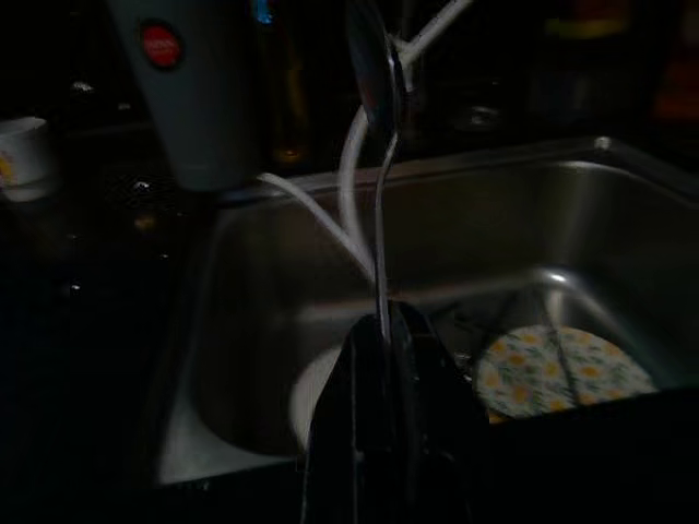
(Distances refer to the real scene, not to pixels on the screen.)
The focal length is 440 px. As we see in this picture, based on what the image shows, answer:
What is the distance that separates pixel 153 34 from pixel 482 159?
0.399 meters

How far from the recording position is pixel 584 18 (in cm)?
55.0

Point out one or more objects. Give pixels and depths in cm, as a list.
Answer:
- flowered plate (563, 371): 49.4 cm

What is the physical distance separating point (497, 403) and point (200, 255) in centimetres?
35.1

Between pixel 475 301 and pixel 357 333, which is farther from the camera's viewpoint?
pixel 475 301

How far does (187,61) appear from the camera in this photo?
1.488 feet

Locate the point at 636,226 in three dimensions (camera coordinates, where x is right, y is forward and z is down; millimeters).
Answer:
(342, 529, -31)

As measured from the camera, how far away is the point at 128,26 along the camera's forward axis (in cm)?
43.4

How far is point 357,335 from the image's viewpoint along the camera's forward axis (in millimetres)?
93

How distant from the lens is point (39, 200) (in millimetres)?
549

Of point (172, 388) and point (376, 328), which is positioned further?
point (172, 388)

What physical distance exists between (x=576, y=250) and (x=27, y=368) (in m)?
0.620

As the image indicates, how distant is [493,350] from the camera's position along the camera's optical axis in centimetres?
52.6

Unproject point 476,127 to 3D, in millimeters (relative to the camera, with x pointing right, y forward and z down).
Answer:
(171, 603, -171)

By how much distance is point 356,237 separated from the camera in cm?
42.2

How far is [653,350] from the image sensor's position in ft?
1.675

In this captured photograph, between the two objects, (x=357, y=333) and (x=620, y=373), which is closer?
(x=357, y=333)

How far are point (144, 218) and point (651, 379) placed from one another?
1.910ft
